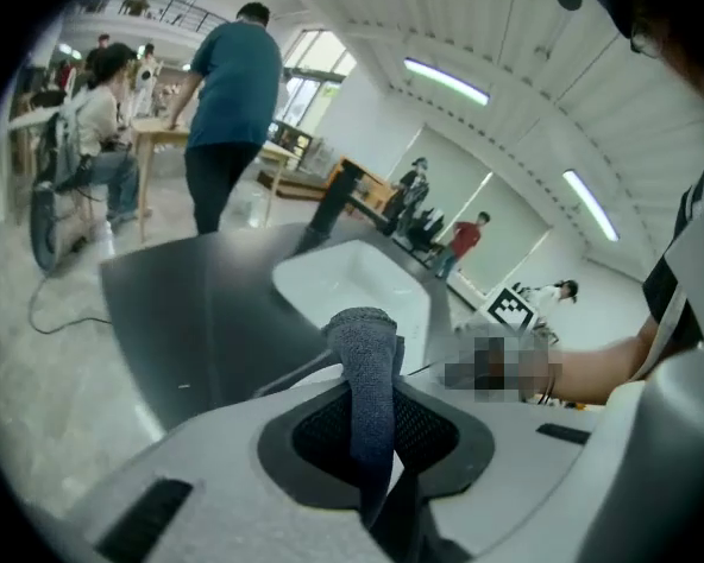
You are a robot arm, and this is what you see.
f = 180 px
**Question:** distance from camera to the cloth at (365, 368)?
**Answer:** 6 centimetres

